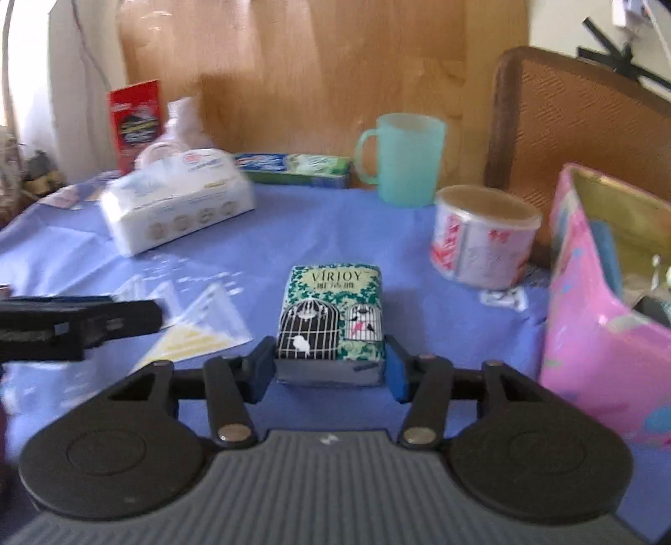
- How much distance separates the camera from the small tissue pack seen at 331,312? Use a full sentence.
- The estimated depth of the small tissue pack seen at 331,312 from the camera is 142 mm.
- What's the range from the camera to the spot at 143,175? Use a full sentence.
- The depth at the spot at 143,175 is 279 mm.
- How far away does the spot at 198,378 sit from the point where this was shot? Use a full sentence.
- The spot at 198,378 appears at a camera distance of 83 mm.
- Estimate the camera's range to the spot at 554,470. Use a full sentence.
- The range from the camera to the spot at 554,470 is 38 mm.
- Guess how far the spot at 352,77 is from the lens. Use a full sentence.
- In camera coordinates, the spot at 352,77 has a depth of 396 mm.
- Estimate how far from the lens the spot at 500,269 is. Use a full sentence.
- The spot at 500,269 sits 205 mm from the camera.
- If you measured straight from the small tissue pack seen at 331,312 to the spot at 500,269 with a ruler, what would you get? Use a full sentence.
- The segment joining the small tissue pack seen at 331,312 and the spot at 500,269 has a length of 142 mm.
- Relative to the camera, is the spot at 99,162 farther off than the spot at 561,79? Write 1 for yes and 0 for no.
- 1
